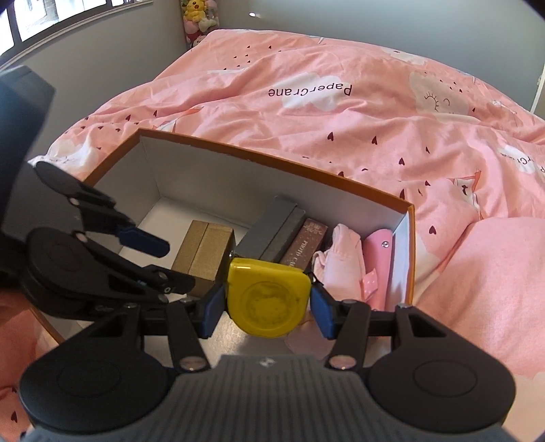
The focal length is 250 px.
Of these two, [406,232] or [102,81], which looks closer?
[406,232]

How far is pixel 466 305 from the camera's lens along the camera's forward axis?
0.175m

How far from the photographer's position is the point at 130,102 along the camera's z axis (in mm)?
508

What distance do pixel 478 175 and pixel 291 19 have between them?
1.684 m

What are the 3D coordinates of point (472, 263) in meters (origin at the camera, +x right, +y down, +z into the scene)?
(0.214, 0.036, 0.205)

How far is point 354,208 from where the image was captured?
8.88 inches

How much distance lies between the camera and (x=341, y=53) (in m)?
0.469

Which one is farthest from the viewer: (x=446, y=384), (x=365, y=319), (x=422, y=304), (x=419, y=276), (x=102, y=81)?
(x=102, y=81)

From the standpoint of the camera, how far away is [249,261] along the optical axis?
0.150m

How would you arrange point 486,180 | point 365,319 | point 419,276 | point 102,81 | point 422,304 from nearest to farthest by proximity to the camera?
point 365,319 → point 422,304 → point 419,276 → point 486,180 → point 102,81

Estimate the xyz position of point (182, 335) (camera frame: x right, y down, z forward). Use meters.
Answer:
(-0.027, 0.033, 0.071)

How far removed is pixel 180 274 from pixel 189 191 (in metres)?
0.147

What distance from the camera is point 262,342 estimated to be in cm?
23.6

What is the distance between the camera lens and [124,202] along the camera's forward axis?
271mm

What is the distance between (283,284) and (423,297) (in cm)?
17.6

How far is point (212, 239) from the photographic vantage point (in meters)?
0.238

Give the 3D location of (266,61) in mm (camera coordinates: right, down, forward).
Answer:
(-7, -390, 500)

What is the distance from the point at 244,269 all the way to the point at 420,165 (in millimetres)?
345

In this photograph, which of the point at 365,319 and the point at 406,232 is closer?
the point at 365,319

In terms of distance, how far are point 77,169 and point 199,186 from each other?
211 millimetres

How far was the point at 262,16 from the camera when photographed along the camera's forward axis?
53.34 inches

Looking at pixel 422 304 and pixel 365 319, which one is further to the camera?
pixel 422 304

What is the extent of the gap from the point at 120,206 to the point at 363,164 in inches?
13.56
